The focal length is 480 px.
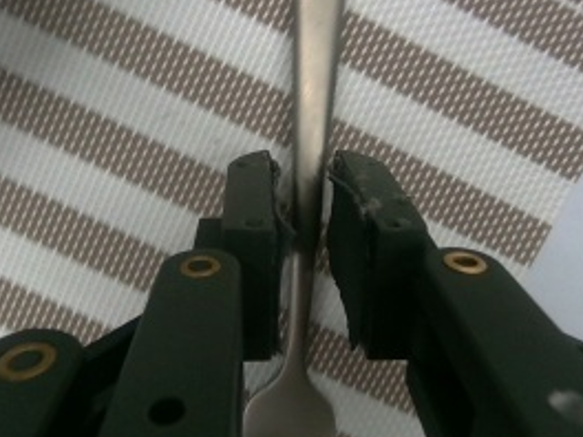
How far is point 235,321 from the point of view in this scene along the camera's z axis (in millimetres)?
61

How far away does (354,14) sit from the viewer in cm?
10.8

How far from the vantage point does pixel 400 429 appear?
0.404 ft

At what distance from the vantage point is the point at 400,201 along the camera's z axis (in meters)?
0.08

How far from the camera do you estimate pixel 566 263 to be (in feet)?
0.39

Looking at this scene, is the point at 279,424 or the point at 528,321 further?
the point at 279,424

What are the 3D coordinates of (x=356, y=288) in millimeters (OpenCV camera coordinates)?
(11, 12, 82)

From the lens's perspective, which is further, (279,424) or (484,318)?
(279,424)

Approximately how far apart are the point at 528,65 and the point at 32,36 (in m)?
0.11

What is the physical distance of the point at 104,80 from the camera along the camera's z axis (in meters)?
0.11

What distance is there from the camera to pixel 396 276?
77 millimetres

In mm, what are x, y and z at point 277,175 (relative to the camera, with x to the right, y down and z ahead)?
(-3, -9, 100)

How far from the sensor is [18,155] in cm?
10.8

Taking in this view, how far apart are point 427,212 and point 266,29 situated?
57 mm

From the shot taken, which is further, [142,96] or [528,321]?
[142,96]

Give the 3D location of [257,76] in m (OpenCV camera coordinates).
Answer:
(-0.008, -0.033, 0.109)

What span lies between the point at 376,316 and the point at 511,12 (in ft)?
0.26

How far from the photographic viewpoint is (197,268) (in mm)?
71

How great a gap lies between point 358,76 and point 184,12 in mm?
42

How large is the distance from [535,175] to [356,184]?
0.182 ft
